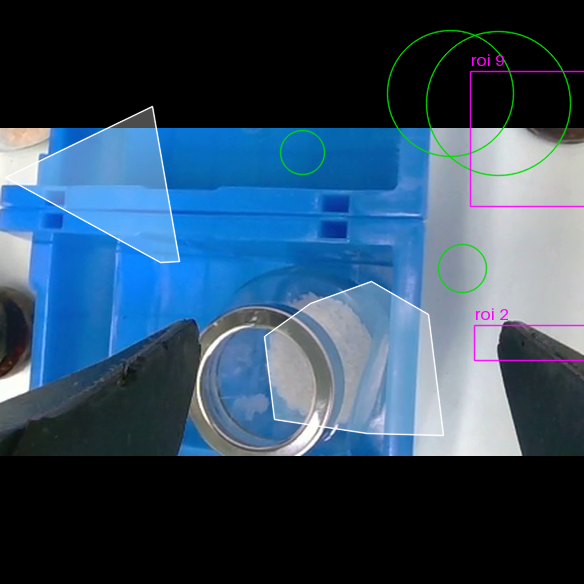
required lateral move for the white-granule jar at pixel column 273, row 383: Left.
